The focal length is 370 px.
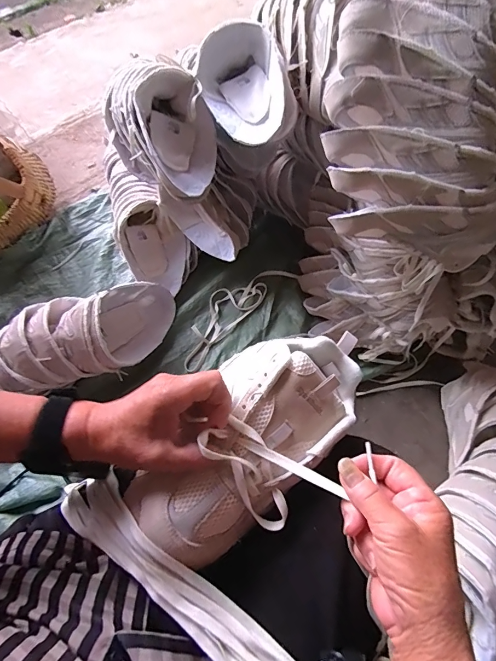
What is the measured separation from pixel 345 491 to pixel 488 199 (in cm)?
42.1

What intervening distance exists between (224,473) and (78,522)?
0.142 meters

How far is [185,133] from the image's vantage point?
69.2cm

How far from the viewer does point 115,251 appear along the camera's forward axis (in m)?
0.972

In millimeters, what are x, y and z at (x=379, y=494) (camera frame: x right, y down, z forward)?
(94, 118, 268)

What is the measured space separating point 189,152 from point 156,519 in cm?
62.1

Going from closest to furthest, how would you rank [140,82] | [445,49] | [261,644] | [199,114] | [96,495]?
1. [261,644]
2. [96,495]
3. [445,49]
4. [140,82]
5. [199,114]

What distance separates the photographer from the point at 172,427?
309 millimetres

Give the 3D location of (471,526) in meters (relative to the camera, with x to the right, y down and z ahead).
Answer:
(0.331, 0.291, 0.553)

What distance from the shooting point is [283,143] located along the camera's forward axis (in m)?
0.891

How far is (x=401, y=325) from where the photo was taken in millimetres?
643

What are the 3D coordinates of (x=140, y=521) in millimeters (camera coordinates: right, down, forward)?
(-88, 158, 307)

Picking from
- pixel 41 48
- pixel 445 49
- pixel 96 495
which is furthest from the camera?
pixel 41 48

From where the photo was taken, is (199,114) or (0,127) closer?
(199,114)

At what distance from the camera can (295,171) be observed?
2.995 ft

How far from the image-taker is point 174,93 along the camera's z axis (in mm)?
700

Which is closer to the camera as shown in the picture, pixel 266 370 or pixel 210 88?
pixel 266 370

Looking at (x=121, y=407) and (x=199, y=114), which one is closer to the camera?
(x=121, y=407)

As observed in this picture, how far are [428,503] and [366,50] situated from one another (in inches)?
20.03

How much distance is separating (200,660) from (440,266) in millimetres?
539

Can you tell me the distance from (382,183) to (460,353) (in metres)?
0.441

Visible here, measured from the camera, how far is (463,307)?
648 mm

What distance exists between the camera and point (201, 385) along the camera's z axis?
300 millimetres
